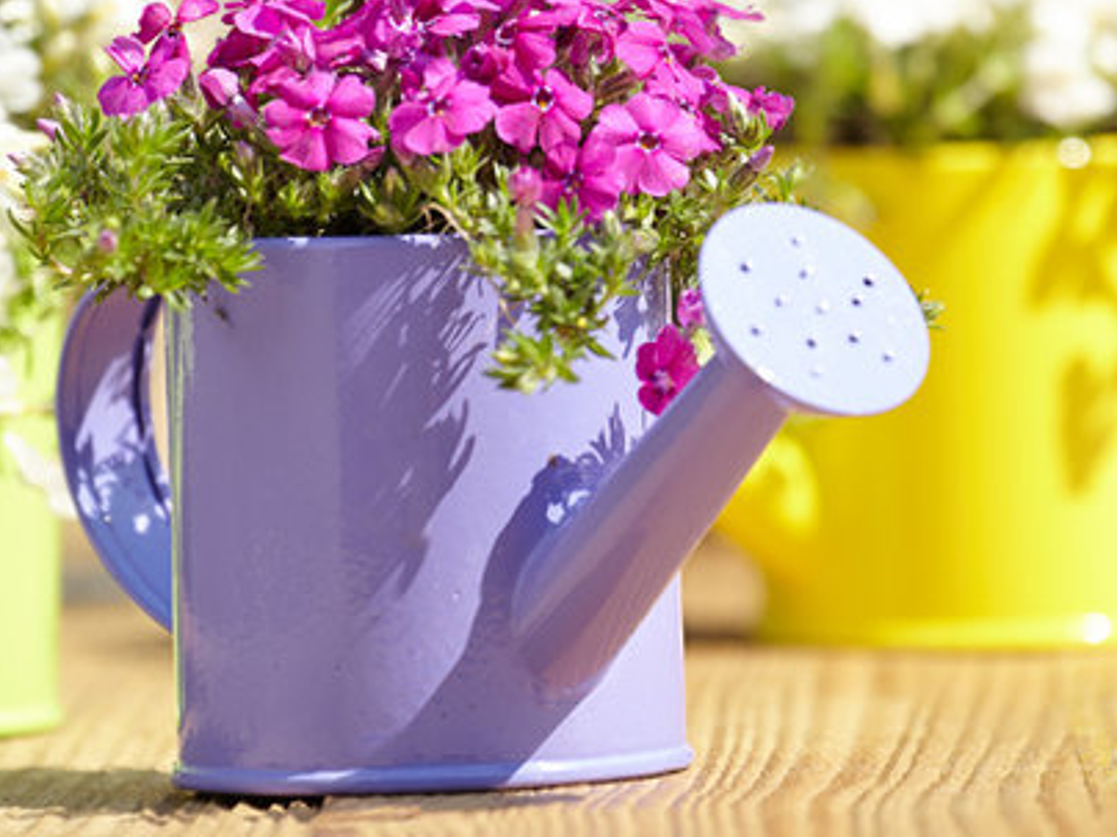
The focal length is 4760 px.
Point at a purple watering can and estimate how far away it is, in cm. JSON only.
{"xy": [440, 504], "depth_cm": 80.1}
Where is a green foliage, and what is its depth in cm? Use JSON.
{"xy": [241, 191], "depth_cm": 80.4}
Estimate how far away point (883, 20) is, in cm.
103.3
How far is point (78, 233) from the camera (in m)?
0.791
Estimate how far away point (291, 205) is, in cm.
80.2
